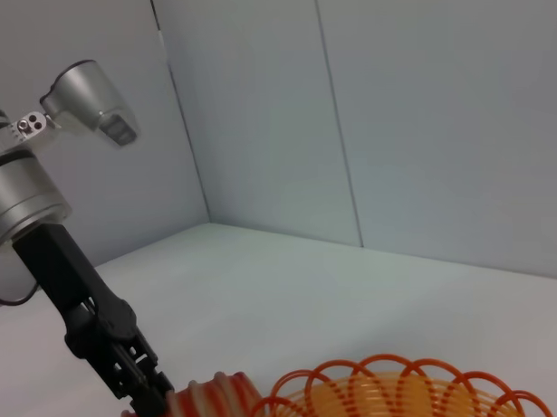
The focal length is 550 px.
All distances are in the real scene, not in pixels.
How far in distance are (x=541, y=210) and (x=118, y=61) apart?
0.707 metres

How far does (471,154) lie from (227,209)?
1.731 ft

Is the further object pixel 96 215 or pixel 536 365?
pixel 96 215

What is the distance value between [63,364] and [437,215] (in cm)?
42.7

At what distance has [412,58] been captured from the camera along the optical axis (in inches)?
21.79

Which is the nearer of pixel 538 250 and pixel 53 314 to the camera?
pixel 538 250

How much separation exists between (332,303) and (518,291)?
178 mm

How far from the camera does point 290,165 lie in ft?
2.568

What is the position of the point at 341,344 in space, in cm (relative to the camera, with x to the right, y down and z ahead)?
(5.6, 12.0, 48.5)

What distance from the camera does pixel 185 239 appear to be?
961 millimetres

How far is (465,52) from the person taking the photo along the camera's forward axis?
504mm

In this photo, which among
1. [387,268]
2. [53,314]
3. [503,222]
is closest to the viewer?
[503,222]

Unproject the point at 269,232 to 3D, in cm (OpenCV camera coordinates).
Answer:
(-1.5, 3.8, 88.5)

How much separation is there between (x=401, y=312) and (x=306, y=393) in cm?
19.3

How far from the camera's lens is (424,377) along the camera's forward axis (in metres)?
0.327

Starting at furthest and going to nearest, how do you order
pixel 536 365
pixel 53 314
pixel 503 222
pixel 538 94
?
pixel 53 314 → pixel 503 222 → pixel 538 94 → pixel 536 365

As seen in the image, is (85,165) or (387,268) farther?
(85,165)

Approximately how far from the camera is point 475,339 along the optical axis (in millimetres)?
442

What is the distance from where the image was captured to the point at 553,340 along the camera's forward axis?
417 mm

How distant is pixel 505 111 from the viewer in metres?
0.493

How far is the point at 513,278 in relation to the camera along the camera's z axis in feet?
1.733

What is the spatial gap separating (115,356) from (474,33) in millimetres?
401

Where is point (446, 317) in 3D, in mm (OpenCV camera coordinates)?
(149, 97, 489)
